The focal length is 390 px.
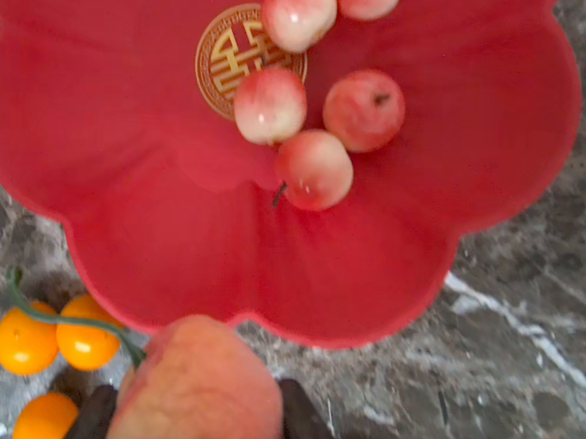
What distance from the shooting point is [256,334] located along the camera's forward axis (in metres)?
0.218

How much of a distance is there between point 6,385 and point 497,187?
10.20 inches

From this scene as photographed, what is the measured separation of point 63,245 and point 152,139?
0.076m

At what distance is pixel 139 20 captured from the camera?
0.196m

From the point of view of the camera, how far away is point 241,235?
19.6 centimetres

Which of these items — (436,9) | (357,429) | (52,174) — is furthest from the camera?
(357,429)

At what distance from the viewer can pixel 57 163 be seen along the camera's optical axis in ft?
0.544

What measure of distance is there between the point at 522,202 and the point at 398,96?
0.200 feet

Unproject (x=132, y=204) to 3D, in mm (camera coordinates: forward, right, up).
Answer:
(181, -79, 6)

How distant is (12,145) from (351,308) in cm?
16.2

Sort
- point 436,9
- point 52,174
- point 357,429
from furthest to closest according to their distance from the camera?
point 357,429 > point 436,9 > point 52,174

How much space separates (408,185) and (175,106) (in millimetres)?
121

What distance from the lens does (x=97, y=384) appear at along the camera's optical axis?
0.207 meters

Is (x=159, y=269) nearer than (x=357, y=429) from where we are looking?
Yes

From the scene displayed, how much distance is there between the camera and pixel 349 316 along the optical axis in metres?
0.174

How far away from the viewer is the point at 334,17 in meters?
0.189

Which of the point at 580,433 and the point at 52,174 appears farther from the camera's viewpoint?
the point at 580,433

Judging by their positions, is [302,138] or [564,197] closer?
[302,138]

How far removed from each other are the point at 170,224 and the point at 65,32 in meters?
0.105

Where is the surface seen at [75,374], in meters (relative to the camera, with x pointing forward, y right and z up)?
(0.205, -0.121, -0.081)

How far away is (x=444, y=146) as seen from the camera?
195 mm

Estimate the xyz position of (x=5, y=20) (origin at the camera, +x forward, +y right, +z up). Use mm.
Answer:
(145, -127, 83)

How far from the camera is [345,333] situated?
17.0 cm
